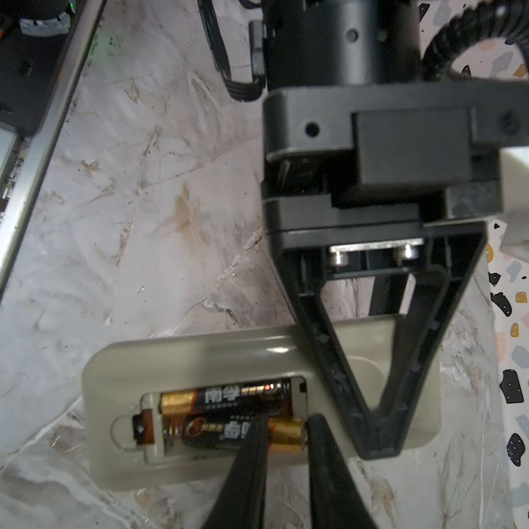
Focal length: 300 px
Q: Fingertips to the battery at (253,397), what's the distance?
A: 0.6 inches
